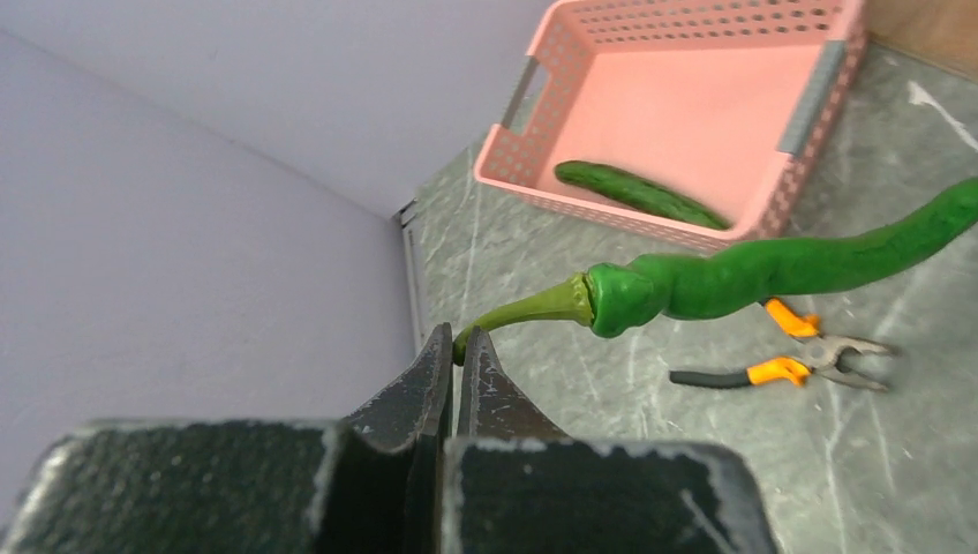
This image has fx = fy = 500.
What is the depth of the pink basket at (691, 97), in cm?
44.0
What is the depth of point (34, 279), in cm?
38.6
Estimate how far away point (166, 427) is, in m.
0.035
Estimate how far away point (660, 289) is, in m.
0.158
